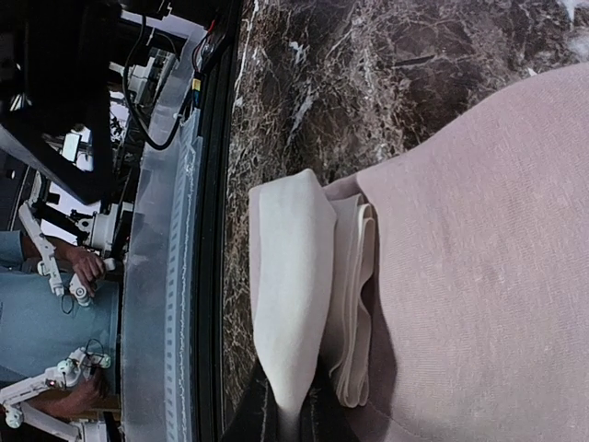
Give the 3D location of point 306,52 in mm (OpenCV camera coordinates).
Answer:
(11, -91, 154)

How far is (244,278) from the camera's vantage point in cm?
16.3

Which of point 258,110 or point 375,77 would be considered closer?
point 375,77

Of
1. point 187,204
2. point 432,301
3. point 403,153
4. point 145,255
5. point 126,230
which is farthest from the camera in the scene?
point 126,230

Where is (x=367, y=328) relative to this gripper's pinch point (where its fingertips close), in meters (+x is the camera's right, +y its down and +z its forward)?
(0.022, -0.023, -0.012)

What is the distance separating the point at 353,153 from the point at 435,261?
5.5cm

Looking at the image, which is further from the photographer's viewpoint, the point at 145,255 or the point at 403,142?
the point at 145,255

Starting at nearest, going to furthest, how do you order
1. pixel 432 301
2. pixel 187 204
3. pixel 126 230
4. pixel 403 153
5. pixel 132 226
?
pixel 432 301, pixel 403 153, pixel 187 204, pixel 132 226, pixel 126 230

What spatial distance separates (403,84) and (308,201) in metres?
0.054

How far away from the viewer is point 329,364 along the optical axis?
7.7 centimetres

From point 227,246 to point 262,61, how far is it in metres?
0.128

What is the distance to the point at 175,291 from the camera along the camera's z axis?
0.842 feet

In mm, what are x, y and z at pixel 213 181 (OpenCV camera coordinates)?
(-53, -29, 228)

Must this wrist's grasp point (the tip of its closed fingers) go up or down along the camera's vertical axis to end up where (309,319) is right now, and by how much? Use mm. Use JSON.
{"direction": "up", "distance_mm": 28}

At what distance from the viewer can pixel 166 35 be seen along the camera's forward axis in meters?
0.544

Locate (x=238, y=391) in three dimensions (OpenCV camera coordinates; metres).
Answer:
(-0.025, 0.089, 0.148)

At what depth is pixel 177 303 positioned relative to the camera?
0.247 meters

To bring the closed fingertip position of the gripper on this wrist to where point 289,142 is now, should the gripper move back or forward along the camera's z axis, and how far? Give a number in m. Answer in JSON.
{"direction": "forward", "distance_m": 0.057}

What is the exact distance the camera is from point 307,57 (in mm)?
152

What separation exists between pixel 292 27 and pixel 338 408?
0.200 m

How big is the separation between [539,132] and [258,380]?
8.8 cm

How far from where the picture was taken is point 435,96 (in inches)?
3.31

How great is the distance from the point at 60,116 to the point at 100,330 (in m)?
0.751

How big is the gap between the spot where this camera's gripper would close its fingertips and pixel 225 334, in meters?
0.087

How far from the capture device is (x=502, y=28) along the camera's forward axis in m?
0.065

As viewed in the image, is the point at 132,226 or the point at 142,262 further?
the point at 132,226

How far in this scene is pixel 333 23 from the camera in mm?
137
